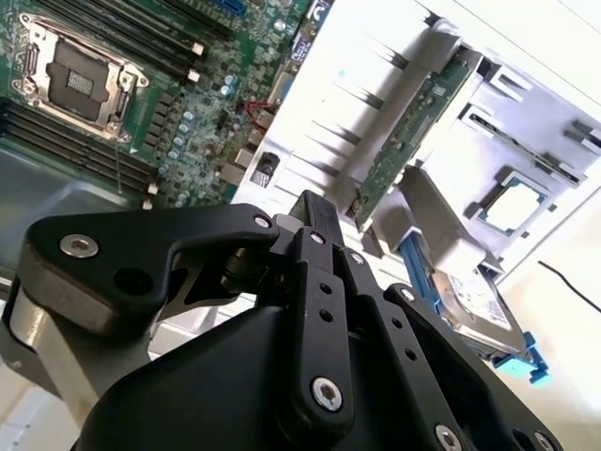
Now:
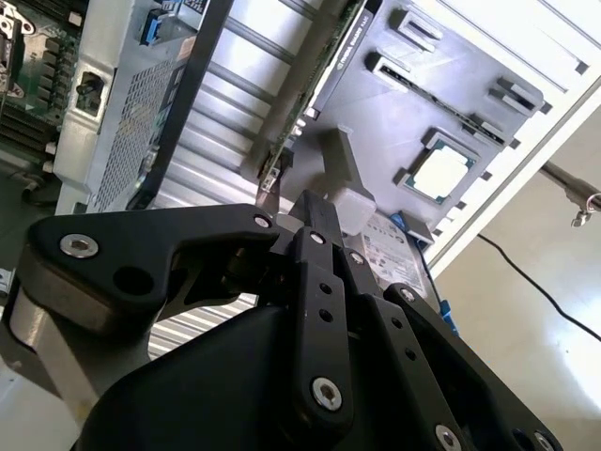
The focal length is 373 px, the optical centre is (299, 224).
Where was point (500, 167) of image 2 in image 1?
[566, 200]
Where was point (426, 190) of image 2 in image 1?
[497, 223]
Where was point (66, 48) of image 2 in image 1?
[175, 98]
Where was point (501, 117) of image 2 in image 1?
[573, 156]
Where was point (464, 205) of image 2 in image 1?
[527, 234]
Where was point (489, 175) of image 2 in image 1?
[555, 207]
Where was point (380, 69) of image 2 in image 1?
[469, 117]
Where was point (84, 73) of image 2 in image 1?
[265, 154]
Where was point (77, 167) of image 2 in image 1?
hidden
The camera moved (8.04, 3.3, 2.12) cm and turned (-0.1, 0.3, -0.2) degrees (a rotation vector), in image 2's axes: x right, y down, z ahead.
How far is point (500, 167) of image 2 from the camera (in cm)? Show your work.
Same point in image 1: (566, 200)
Lens distortion: small
Without the rotation = (566, 200) rotated by (0.1, -0.3, 0.2) degrees = (563, 200)
Shift in x = 563 − 500 = 63 px
Pixels from centre = 563 − 299 = 264 px
Depth = (focal length × move right − pixels from centre × move ahead) ÷ shift = (373 × 8.04 − 264 × 2.12) ÷ 63 = (2998.92 − 559.68) ÷ 63 = 2439.24 ÷ 63 = 38.7 cm
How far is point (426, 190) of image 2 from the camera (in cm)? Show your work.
Same point in image 1: (497, 223)
Lens distortion: small
Without the rotation = (497, 223) rotated by (0.1, -0.3, 0.2) degrees = (495, 223)
Shift in x = 495 − 426 = 69 px
Pixels from centre = 495 − 299 = 196 px
Depth = (focal length × move right − pixels from centre × move ahead) ÷ shift = (373 × 8.04 − 196 × 2.12) ÷ 69 = (2998.92 − 415.52) ÷ 69 = 2583.4 ÷ 69 = 37.4 cm
